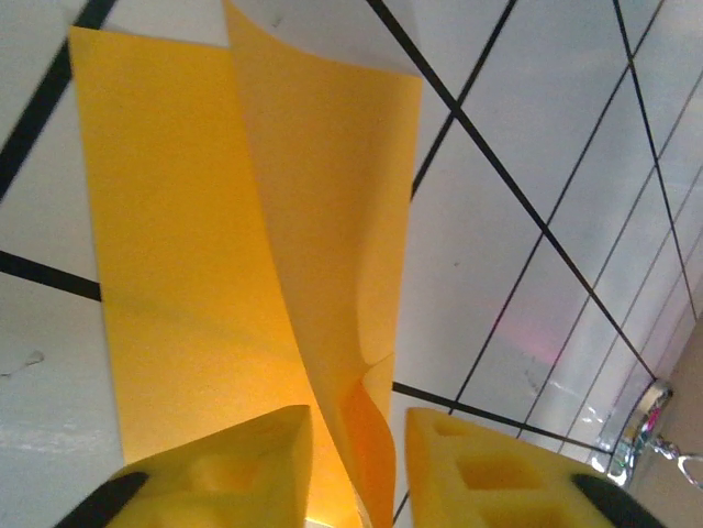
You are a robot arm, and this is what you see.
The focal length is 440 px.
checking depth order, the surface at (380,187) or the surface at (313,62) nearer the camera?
surface at (313,62)

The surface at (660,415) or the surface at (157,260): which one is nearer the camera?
surface at (157,260)

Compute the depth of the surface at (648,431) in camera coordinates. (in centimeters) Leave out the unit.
48.4

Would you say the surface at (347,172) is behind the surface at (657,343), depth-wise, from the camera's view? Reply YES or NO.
NO

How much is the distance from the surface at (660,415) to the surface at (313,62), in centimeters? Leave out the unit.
56.9

